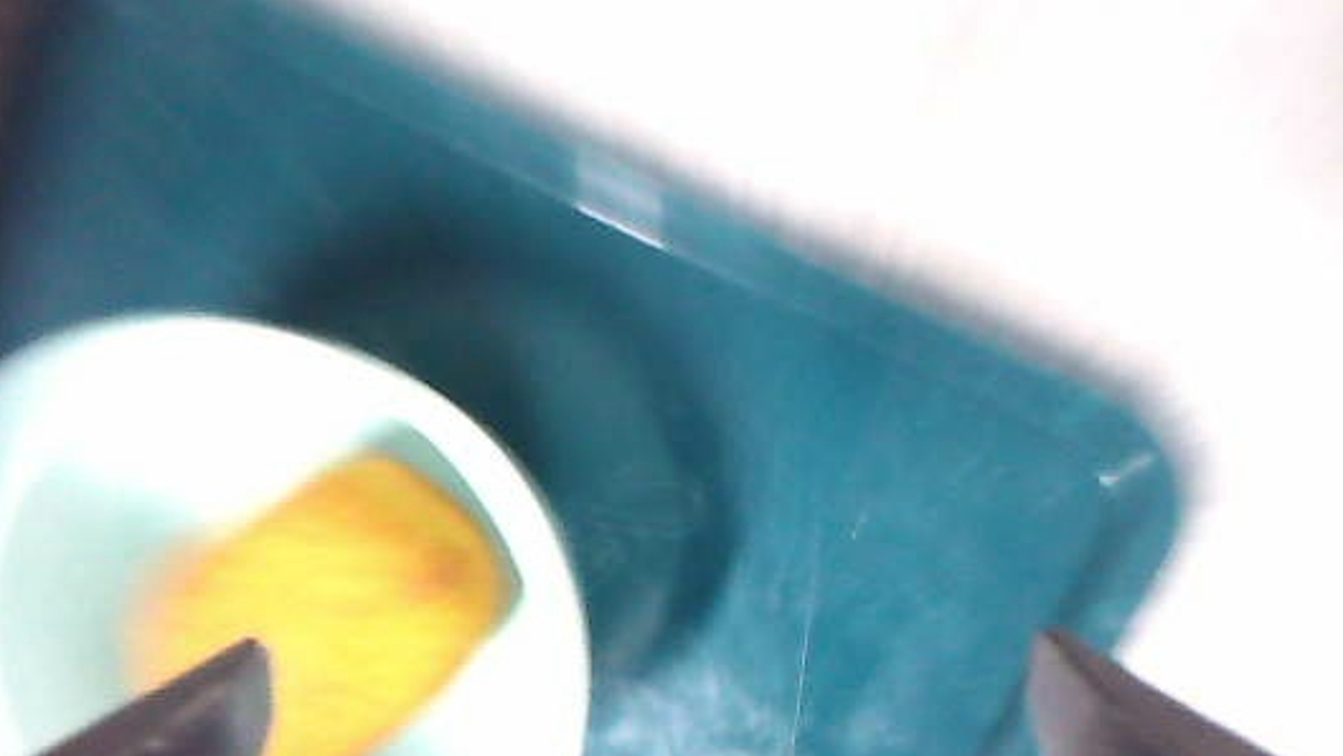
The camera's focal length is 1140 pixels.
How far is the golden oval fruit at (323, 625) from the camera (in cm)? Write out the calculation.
True span ≈ 4.9 cm
Edge pixels: (243, 524), (404, 726)
Span in pixels = √((404 - 243)² + (726 - 524)²) = 258 px
Depth = focal length × true span / span in pixels = 1140 × 4.9 / 258 = 21.7 cm
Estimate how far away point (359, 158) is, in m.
0.237
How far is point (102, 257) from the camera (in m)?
0.250
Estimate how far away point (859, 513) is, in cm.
23.6
